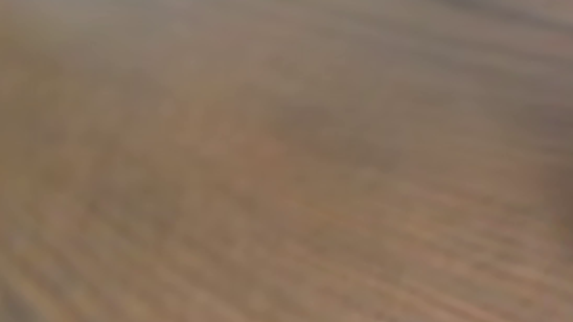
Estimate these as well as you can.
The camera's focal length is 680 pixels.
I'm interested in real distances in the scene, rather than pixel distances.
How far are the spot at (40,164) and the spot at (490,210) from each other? 25.3 cm
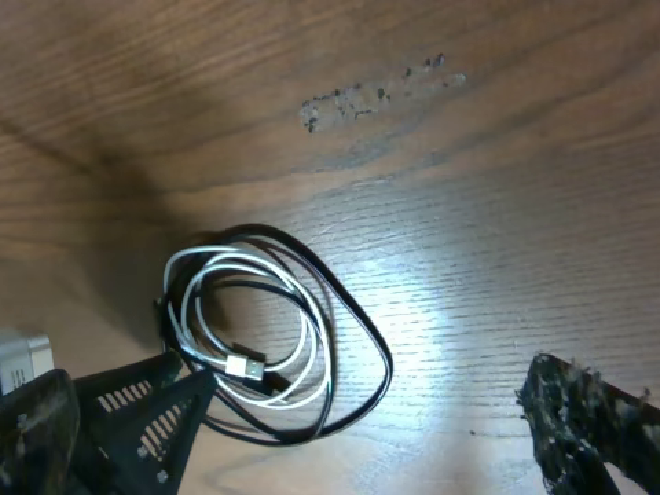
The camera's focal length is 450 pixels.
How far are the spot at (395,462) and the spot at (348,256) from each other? 15.4 cm
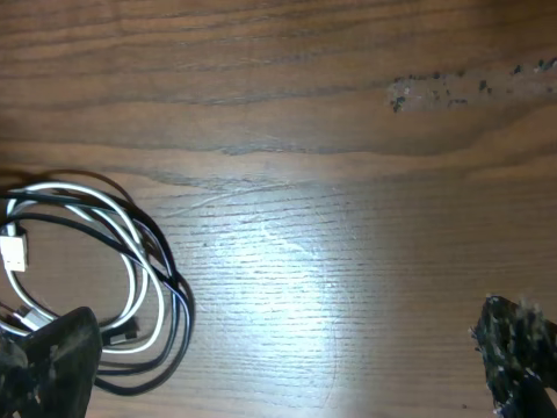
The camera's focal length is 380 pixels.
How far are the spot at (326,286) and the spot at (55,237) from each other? 17.2 cm
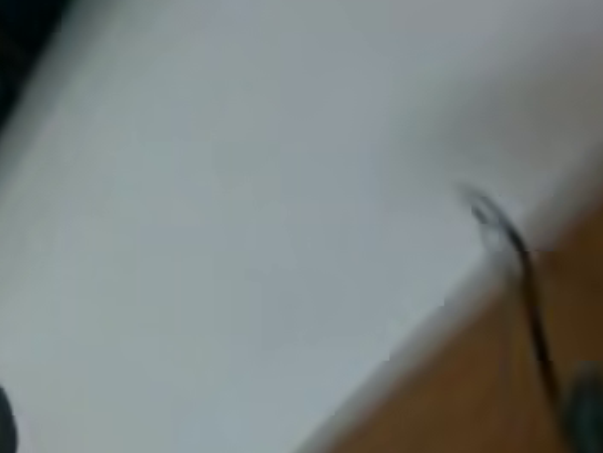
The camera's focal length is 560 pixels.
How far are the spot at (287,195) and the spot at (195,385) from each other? 20.3 cm
